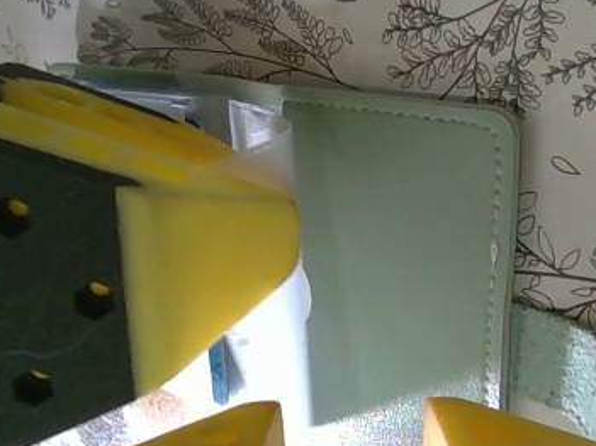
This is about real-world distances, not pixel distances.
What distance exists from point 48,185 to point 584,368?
0.347 ft

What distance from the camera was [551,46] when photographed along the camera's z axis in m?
0.12

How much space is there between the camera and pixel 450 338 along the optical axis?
0.499 ft

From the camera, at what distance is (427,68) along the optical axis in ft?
0.44

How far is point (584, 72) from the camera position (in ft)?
0.37

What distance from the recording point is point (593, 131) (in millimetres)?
115

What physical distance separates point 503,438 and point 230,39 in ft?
0.40

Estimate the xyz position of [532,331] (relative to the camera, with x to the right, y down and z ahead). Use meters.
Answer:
(0.049, 0.023, 0.137)

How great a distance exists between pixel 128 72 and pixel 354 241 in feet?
0.29

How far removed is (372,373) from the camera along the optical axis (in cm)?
17.2

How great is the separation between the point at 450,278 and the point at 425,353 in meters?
0.02

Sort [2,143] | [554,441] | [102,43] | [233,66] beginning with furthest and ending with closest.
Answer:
[102,43] > [233,66] > [2,143] > [554,441]

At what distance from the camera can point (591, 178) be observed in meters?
0.12

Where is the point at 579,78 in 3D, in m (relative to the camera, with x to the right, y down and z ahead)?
(0.051, -0.026, 0.114)

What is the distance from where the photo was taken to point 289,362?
19.0 centimetres

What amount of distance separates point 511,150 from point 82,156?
0.08 metres

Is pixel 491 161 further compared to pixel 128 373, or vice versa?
pixel 491 161

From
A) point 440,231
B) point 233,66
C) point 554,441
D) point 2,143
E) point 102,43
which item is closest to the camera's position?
point 554,441

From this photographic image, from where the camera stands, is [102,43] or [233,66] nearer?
[233,66]

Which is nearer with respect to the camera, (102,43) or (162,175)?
(162,175)

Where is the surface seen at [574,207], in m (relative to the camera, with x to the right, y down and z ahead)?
(0.053, -0.003, 0.123)

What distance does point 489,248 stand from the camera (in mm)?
138

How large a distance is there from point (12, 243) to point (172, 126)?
0.06 m
